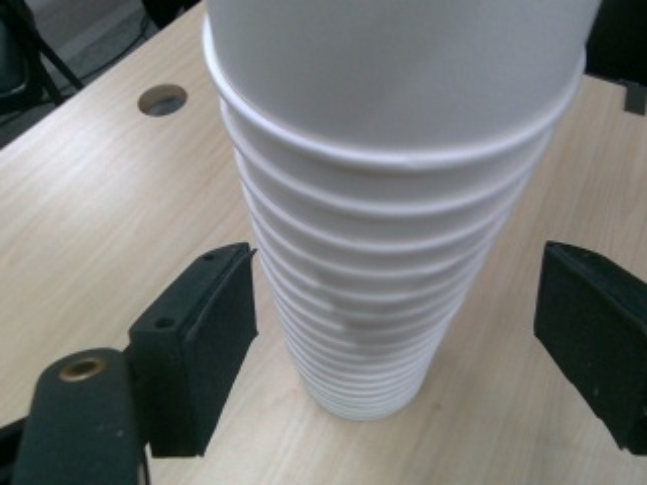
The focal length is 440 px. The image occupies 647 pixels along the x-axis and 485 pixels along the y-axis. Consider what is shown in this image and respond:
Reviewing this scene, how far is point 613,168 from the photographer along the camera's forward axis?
0.383 m

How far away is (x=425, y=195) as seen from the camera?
3.86 inches

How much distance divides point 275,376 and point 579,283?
248 millimetres

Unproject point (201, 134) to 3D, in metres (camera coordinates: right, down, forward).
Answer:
(-0.116, -0.104, 0.427)

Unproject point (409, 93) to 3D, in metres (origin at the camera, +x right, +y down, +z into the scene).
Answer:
(0.016, -0.028, 0.080)

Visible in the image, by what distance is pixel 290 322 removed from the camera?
184 millimetres

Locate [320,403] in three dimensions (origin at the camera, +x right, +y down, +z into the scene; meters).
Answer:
(-0.001, 0.102, 0.278)

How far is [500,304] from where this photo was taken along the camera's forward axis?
12.56 inches

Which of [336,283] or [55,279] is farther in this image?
[55,279]

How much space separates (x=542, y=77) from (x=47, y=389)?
9.9 cm

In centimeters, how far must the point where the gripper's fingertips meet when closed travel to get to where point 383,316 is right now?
3.8

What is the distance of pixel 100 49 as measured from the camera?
62.03 inches

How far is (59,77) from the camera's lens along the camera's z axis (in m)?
1.273

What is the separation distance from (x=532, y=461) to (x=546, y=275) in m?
0.227

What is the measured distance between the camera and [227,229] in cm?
36.7

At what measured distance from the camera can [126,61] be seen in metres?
0.491

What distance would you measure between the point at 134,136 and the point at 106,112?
0.165 ft

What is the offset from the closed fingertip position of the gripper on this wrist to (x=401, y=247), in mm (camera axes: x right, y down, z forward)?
(2, -5, 1)

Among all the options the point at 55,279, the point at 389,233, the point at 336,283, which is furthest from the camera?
the point at 55,279

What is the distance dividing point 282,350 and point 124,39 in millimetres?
1671

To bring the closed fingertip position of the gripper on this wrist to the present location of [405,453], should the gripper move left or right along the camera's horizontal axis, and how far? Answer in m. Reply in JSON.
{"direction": "right", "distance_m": 0.033}

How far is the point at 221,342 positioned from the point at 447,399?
9.51 inches

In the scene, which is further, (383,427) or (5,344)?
(5,344)

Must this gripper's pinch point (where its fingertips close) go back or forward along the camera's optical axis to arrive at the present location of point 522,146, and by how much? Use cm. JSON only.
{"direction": "back", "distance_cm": 1.7}

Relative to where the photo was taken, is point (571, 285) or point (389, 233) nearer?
point (571, 285)

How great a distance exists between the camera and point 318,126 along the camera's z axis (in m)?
0.089

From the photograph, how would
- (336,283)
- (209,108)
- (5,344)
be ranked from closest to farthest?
1. (336,283)
2. (5,344)
3. (209,108)
